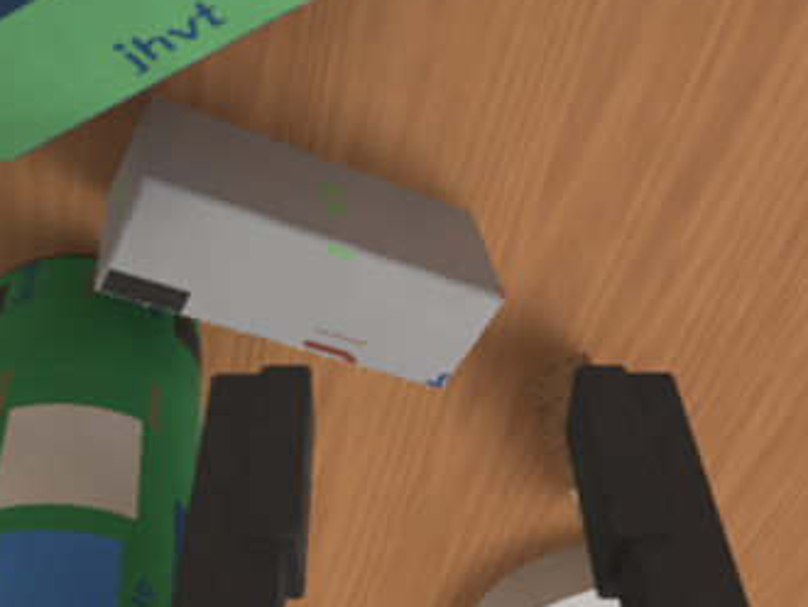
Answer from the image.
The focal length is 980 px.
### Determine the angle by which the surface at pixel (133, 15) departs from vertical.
71°

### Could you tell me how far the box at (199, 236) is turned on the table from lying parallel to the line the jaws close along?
28°

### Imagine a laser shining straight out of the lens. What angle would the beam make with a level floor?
50°

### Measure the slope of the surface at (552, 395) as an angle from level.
90°

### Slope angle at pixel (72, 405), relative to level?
90°

